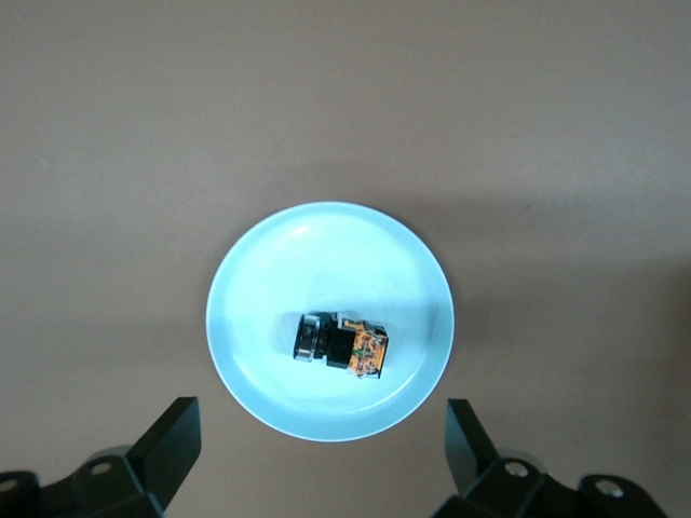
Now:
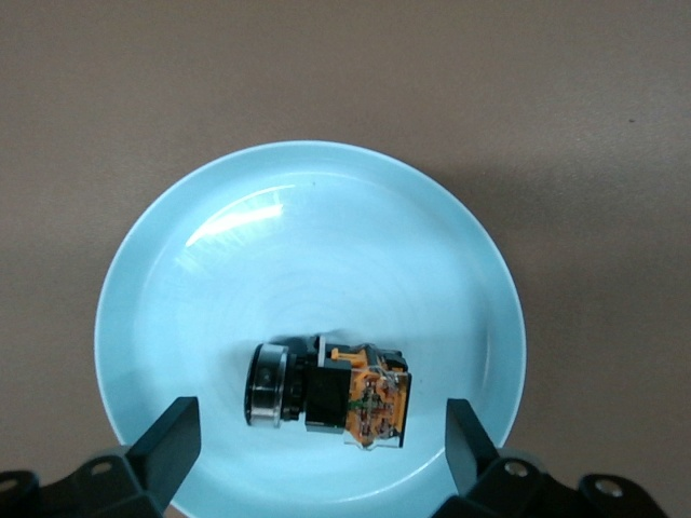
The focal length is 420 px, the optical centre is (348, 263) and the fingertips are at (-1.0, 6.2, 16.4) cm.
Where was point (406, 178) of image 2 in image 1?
[388, 224]
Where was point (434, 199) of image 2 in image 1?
[404, 236]
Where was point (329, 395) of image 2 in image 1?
[342, 346]
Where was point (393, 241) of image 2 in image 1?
[381, 259]
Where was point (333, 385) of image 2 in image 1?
[344, 341]
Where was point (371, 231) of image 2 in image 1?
[368, 253]
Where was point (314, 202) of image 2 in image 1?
[335, 235]
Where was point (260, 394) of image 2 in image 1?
[304, 341]
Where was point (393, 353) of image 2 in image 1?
[379, 326]
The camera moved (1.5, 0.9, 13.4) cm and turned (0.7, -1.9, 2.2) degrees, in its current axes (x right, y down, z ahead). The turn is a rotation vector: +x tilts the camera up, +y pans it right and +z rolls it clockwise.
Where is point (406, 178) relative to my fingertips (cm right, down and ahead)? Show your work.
Match in image 1: (388, 224)
Lens distortion: small
Without the rotation = (388, 224) rotated by (-0.7, 1.9, -2.2) degrees = (401, 227)
Shift in y = 227 − 178 = 49 px
Pixels from centre = 227 − 263 = -36 px
Depth = (focal length × move down − pixels from centre × move ahead) ÷ shift = (420 × 0.9 − (-36) × 13.4) ÷ 49 = (378 − (-482.4)) ÷ 49 = 860.4 ÷ 49 = 17.6 cm
Right of the camera = (x − centre x) × depth ÷ focal length = (406 − 348) × 17.6 ÷ 420 = 2.4 cm
Down from the camera = (y − centre y) × depth ÷ focal length = (178 − 263) × 17.6 ÷ 420 = -3.6 cm
Offset = (right, down, depth) − fingertips = (2.4, -3.6, 17.6) − (-1.0, 6.2, 16.4) = (3.4, -9.8, 1.2) cm
Is that point where the fingertips would close? no
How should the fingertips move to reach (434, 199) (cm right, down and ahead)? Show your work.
Match in image 1: (404, 236)
Lens distortion: small
Without the rotation = (404, 236) rotated by (-0.7, 1.9, -2.2) degrees = (417, 239)
Shift in y = 239 − 199 = 40 px
Pixels from centre = 239 − 263 = -24 px
Depth = (focal length × move down − pixels from centre × move ahead) ÷ shift = (420 × 0.9 − (-24) × 13.4) ÷ 40 = (378 − (-321.6)) ÷ 40 = 699.6 ÷ 40 = 17.5 cm
Right of the camera = (x − centre x) × depth ÷ focal length = (434 − 348) × 17.5 ÷ 420 = 3.6 cm
Down from the camera = (y − centre y) × depth ÷ focal length = (199 − 263) × 17.5 ÷ 420 = -2.7 cm
Offset = (right, down, depth) − fingertips = (3.6, -2.7, 17.5) − (-1.0, 6.2, 16.4) = (4.6, -8.9, 1.1) cm
Is that point where the fingertips would close? no
